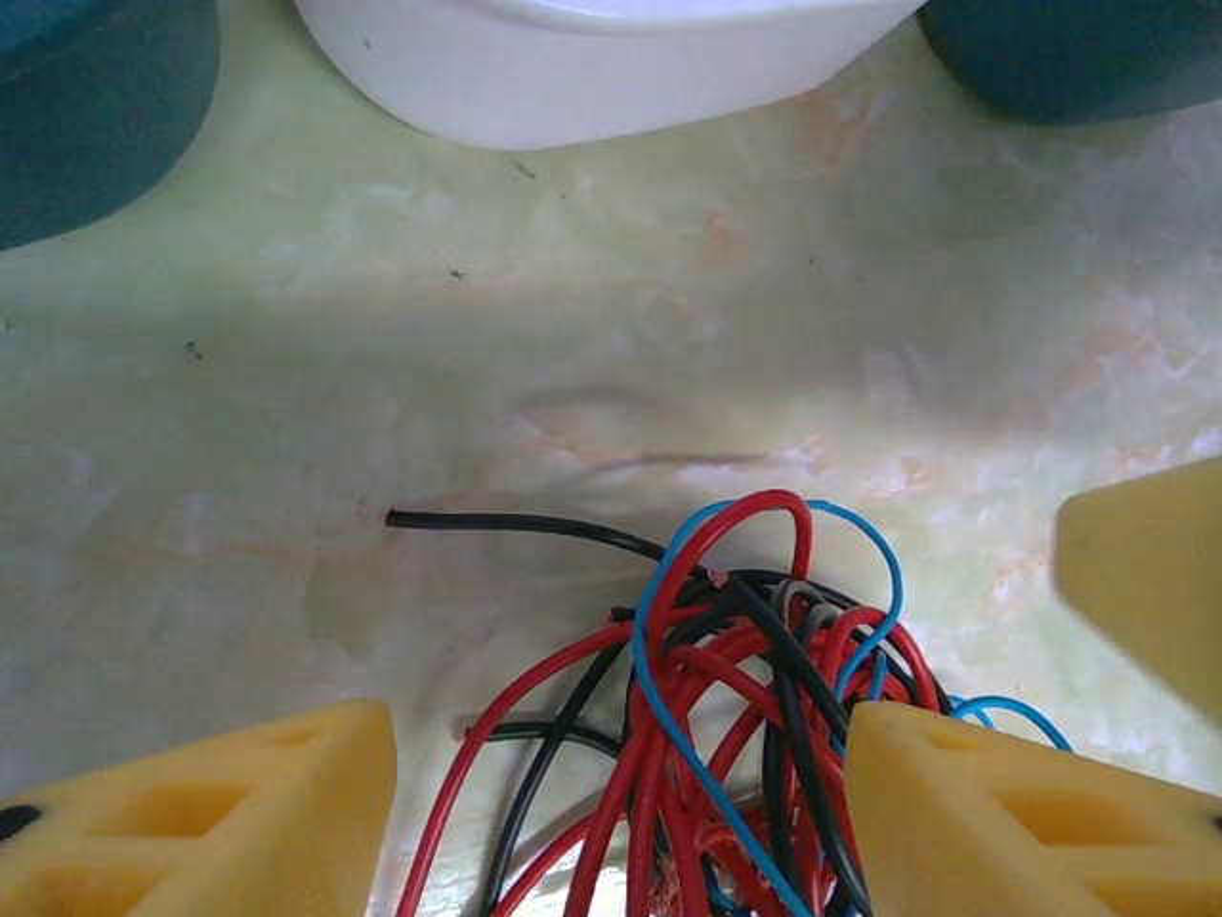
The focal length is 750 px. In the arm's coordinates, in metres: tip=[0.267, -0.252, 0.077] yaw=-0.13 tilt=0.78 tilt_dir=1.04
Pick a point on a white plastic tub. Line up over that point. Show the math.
White plastic tub: pixel (503, 75)
Going straight down, the gripper lands at: (509, 657)
Error right in the picture ≈ -0.016 m
Error up in the picture ≈ 0.097 m
Picture right, in the arm's axes = (cos(yaw), sin(yaw)) = (cos(-0.13), sin(-0.13)) = (0.992, -0.130)
Picture up, in the arm's axes = (-sin(yaw), cos(yaw)) = (0.130, 0.992)
Move = error right × picture right + error up × picture up = -0.016 × (0.992, -0.130) + 0.097 × (0.130, 0.992) = (-0.003, 0.098) m
Goal = tip + move = (0.267, -0.252) + (-0.003, 0.098) = (0.264, -0.154) m
Length of the move = √((-0.003)² + 0.098²) = 0.098 m
Lined up to begin with (within 0.02 m)? 0.098 ≥ 0.02, so no
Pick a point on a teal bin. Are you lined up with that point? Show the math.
Teal bin: pixel (1045, 62)
Going straight down, the gripper lands at: (509, 657)
Error right in the picture ≈ 0.128 m
Error up in the picture ≈ 0.151 m
Picture right, in the arm's axes = (cos(yaw), sin(yaw)) = (cos(-0.13), sin(-0.13)) = (0.992, -0.130)
Picture up, in the arm's axes = (-sin(yaw), cos(yaw)) = (0.130, 0.992)
Move = error right × picture right + error up × picture up = 0.128 × (0.992, -0.130) + 0.151 × (0.130, 0.992) = (0.147, 0.133) m
Goal = tip + move = (0.267, -0.252) + (0.147, 0.133) = (0.414, -0.119) m
Length of the move = √(0.147² + 0.133²) = 0.198 m
Lined up (within 0.02 m)? 0.198 ≥ 0.02, so no
